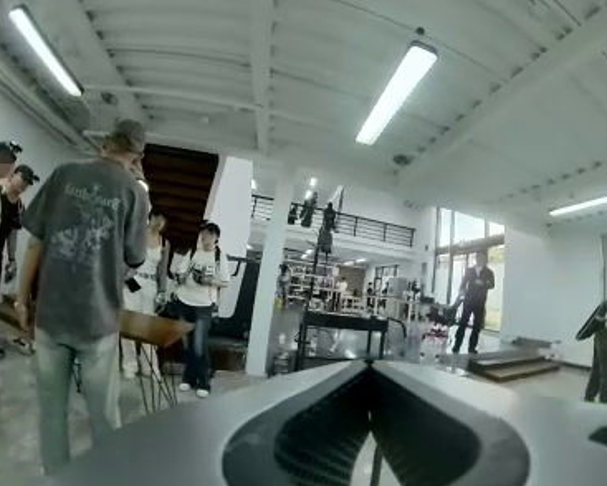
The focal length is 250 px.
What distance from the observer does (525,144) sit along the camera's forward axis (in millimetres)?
1954

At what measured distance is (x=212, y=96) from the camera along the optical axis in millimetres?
2279

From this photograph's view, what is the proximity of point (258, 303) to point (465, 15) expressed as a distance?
3341 mm

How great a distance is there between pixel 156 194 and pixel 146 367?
3.027 meters

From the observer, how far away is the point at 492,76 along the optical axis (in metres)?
1.387

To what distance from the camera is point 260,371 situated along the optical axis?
2.932 metres

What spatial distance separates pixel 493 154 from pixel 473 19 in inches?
72.65

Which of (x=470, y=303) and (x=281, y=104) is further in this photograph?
(x=470, y=303)

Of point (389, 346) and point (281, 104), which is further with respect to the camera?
point (389, 346)

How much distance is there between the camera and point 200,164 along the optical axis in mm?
3873

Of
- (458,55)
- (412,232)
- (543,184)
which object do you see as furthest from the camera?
(412,232)

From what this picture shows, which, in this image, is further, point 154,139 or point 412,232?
point 412,232

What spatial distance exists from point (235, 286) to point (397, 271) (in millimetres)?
3809

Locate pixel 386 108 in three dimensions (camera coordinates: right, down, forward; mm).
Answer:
(614, -1080, 1755)

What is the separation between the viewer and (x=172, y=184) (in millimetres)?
4196

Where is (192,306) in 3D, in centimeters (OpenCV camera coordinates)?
(-103.8, 58.1, 230.0)

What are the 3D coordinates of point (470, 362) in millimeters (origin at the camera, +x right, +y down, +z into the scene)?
(2620, 2019, 3249)

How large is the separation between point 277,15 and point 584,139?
10.346 feet

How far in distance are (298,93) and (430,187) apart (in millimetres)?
2541

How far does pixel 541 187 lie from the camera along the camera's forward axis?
2.586m

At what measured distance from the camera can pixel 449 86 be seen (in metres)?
1.666

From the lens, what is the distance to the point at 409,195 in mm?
3565

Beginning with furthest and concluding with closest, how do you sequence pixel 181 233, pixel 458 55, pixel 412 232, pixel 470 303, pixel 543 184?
pixel 412 232
pixel 181 233
pixel 470 303
pixel 543 184
pixel 458 55
